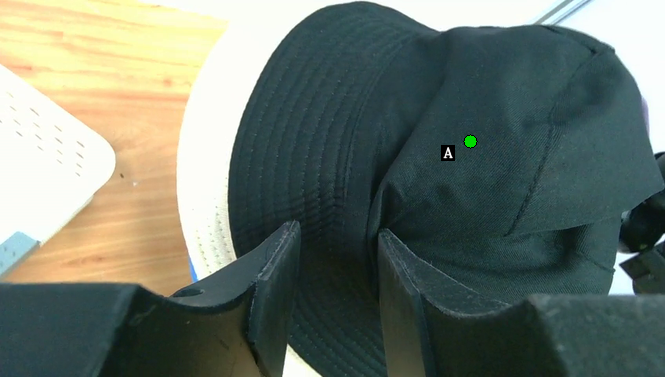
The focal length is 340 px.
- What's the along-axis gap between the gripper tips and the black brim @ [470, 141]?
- 1.9 centimetres
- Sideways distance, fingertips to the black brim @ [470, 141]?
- 5.2 centimetres right
